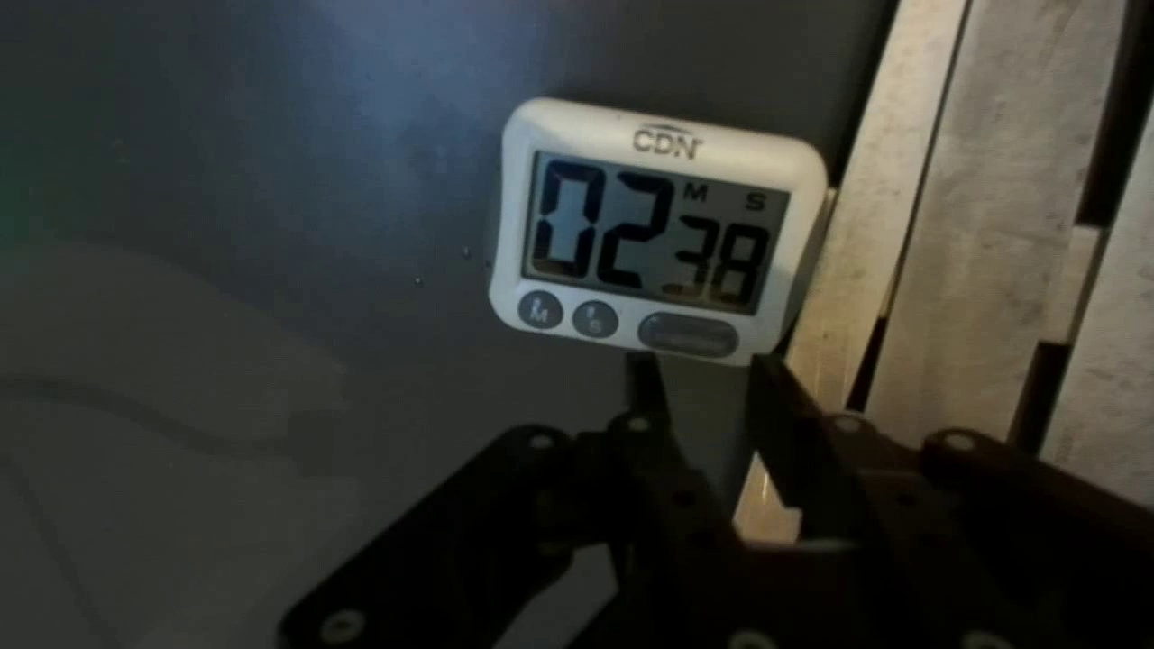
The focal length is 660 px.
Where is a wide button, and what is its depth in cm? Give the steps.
Position in the image: (699, 336)
Edges: (639, 328), (737, 342)
Apparent size = sqrt((737 - 639)**2 + (342 - 328)**2) = 99 px
Physical size ~ 2.6 cm
Distance = focal length * physical size / apparent size = 660 * 2.6 / 99 = 17.3 cm
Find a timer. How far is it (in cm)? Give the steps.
Position in the image: (659, 205)
Edges: (500, 209), (802, 257)
Apparent size = sqrt((802 - 500)**2 + (257 - 209)**2) = 306 px
Physical size ~ 7.7 cm
Distance = focal length * physical size / apparent size = 660 * 7.7 / 306 = 16.6 cm
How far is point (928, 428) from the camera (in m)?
0.20
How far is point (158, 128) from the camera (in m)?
0.19
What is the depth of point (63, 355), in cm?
23.3
